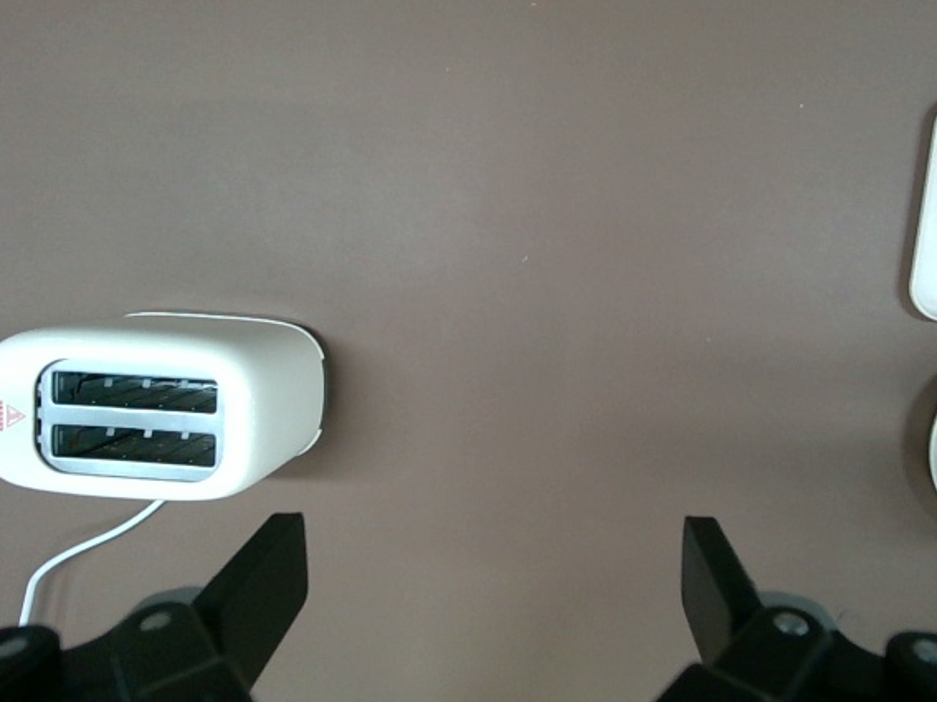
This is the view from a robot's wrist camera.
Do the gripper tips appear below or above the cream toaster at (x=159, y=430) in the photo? In the photo, the gripper tips are below the cream toaster at (x=159, y=430).
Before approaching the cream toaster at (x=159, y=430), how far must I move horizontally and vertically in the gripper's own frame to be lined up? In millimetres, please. Move 279 millimetres left and 57 millimetres down.
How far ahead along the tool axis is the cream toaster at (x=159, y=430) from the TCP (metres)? Roughly 0.322 metres.
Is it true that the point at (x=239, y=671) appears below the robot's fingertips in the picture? Yes.
